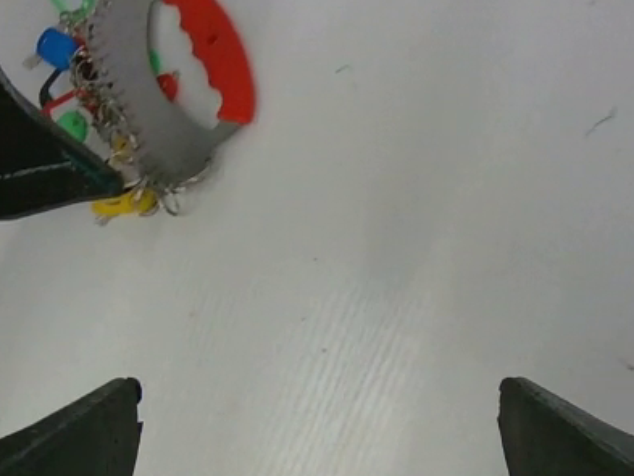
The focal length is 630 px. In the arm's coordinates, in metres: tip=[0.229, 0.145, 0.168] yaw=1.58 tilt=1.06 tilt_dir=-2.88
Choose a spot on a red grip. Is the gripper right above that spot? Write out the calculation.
Red grip: pixel (207, 25)
Going straight down, the gripper lands at: (462, 389)
Gap right in the image ≈ -0.143 m
Gap up in the image ≈ 0.214 m
Image right, in the arm's axes = (cos(yaw), sin(yaw)) = (cos(1.58), sin(1.58)) = (-0.009, 1.000)
Image up, in the arm's axes = (-sin(yaw), cos(yaw)) = (-1.000, -0.009)
Move = gap right · image right + gap up · image up = -0.143 · (-0.009, 1.000) + 0.214 · (-1.000, -0.009) = (-0.213, -0.145) m
Target = tip + move = (0.229, 0.145) + (-0.213, -0.145) = (0.016, 0.000) m
Distance to move = √((-0.213)² + (-0.145)²) = 0.258 m
Lined up (within 0.02 m)? 0.258 ≥ 0.02, so no
